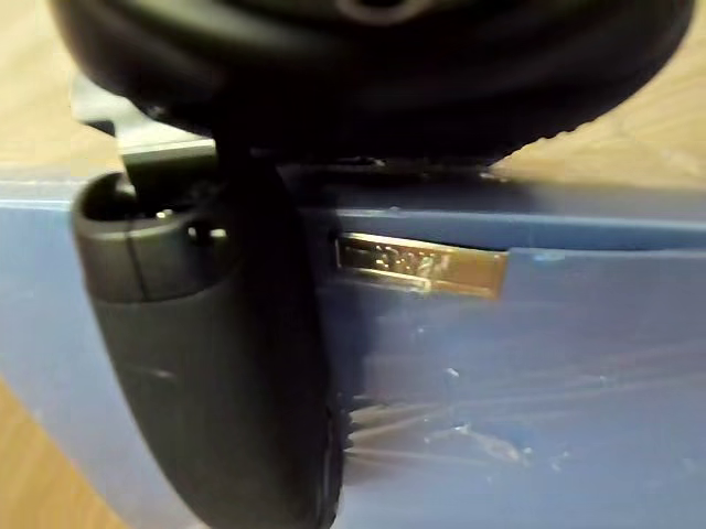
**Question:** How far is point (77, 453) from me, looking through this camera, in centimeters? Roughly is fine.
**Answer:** 13

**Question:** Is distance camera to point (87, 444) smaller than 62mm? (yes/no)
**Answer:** No

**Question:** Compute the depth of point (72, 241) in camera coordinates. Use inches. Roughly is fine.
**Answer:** 3

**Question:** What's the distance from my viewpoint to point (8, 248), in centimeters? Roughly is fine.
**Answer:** 8

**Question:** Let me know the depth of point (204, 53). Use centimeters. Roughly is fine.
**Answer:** 4

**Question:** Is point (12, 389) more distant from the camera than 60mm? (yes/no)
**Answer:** Yes

